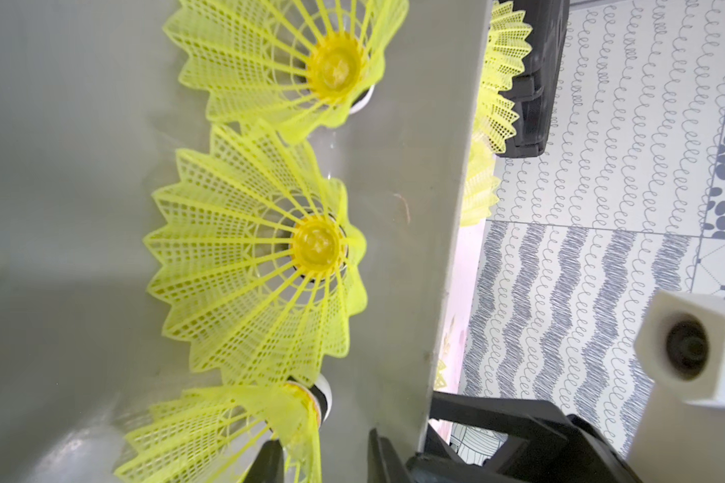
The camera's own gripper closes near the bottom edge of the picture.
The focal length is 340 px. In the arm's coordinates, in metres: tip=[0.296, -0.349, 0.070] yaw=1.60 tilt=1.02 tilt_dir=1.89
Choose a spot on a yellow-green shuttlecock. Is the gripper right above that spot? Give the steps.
Yellow-green shuttlecock: at (258, 246)
Spot straight below the gripper: (222, 407)
Error right in the picture ≈ 0.019 m
Error up in the picture ≈ 0.050 m
Picture right, in the arm's axes = (cos(yaw), sin(yaw)) = (cos(1.60), sin(1.60)) = (-0.029, 1.000)
Picture up, in the arm's axes = (-sin(yaw), cos(yaw)) = (-1.000, -0.029)
Move = error right × picture right + error up × picture up = 0.019 × (-0.029, 1.000) + 0.050 × (-1.000, -0.029) = (-0.051, 0.018) m
Goal = tip + move = (0.296, -0.349) + (-0.051, 0.018) = (0.245, -0.331) m
Distance to move = √((-0.051)² + 0.018²) = 0.054 m
Lined up (within 0.02 m)? 0.054 ≥ 0.02, so no
